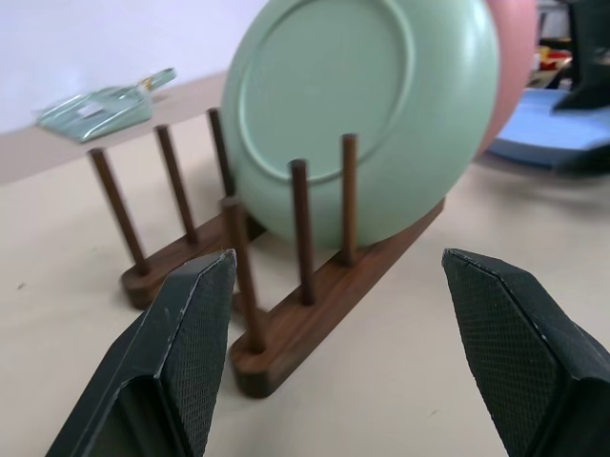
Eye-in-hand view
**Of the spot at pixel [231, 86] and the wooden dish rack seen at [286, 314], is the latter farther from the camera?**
no

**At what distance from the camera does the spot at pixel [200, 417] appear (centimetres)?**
7

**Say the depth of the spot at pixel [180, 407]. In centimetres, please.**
6

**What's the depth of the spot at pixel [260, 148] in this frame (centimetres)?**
24

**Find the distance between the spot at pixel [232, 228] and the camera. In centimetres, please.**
14

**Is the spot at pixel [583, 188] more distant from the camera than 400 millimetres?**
no

